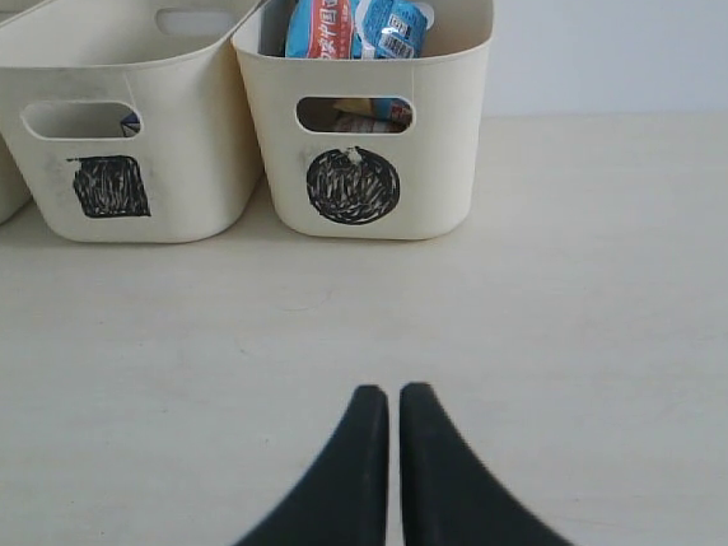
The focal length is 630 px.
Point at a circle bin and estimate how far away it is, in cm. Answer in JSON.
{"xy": [355, 186], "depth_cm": 44.4}
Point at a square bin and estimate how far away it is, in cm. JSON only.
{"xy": [113, 186], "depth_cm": 44.4}
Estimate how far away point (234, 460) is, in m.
0.322
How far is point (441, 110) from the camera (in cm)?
40.5
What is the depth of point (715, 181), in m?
0.540
